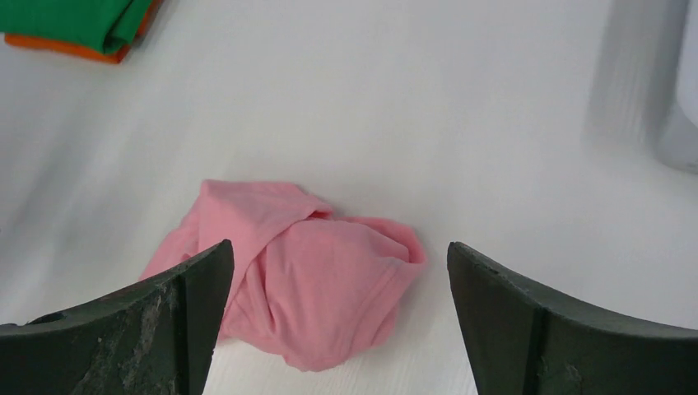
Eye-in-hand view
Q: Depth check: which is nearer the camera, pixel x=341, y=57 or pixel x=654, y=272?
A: Pixel x=654, y=272.
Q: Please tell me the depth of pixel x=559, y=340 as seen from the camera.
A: 2.8 in.
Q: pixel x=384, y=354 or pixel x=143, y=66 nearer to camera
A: Pixel x=384, y=354.
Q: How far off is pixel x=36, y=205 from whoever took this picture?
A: 17.0 in.
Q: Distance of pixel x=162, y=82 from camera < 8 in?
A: No.
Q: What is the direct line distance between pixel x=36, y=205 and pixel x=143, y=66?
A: 8.7 in.
